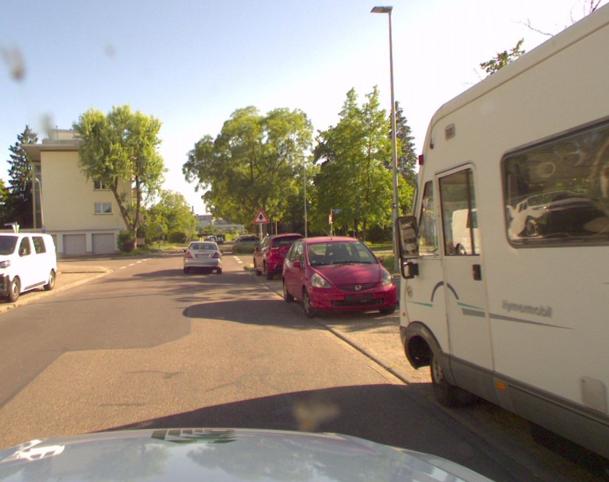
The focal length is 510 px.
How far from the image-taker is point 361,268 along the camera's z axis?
10.3 meters

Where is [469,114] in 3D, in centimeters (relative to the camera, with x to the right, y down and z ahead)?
(111, -90, 403)

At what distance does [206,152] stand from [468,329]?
43117 mm

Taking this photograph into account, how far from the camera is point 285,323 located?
9291 mm

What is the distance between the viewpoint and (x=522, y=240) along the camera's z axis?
3801mm

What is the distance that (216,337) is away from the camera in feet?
25.6

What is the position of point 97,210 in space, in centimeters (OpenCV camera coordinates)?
(-2421, -347, 5512)

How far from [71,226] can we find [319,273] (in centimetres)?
5128

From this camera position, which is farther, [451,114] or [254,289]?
[254,289]

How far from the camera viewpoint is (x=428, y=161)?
4.74 m

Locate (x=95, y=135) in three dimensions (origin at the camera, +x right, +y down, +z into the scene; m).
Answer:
(-21.89, -10.90, 49.31)

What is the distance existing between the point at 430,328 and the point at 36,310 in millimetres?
9612

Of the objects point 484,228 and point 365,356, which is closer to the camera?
point 484,228

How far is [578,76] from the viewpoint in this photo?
10.00 ft

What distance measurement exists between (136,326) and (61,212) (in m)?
51.2

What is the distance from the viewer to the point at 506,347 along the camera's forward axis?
12.7ft

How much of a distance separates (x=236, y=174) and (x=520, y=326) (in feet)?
162

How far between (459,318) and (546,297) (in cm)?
105

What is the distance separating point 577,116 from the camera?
10.1 feet

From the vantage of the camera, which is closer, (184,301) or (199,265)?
(184,301)

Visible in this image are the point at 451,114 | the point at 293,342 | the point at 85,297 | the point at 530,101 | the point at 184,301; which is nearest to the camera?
the point at 530,101

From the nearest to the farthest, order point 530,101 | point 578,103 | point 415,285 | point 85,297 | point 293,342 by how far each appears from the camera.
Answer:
point 578,103, point 530,101, point 415,285, point 293,342, point 85,297

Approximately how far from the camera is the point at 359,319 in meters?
9.89
